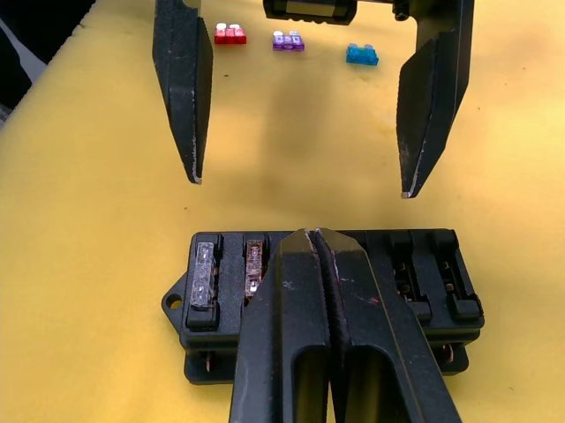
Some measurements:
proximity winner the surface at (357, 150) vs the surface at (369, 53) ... surface at (357, 150)
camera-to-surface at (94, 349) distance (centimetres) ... 11
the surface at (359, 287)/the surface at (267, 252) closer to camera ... surface at (359, 287)
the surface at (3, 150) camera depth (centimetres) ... 15
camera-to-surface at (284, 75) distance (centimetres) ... 19
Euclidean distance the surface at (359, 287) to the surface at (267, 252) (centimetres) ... 5
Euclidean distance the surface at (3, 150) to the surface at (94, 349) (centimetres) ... 11
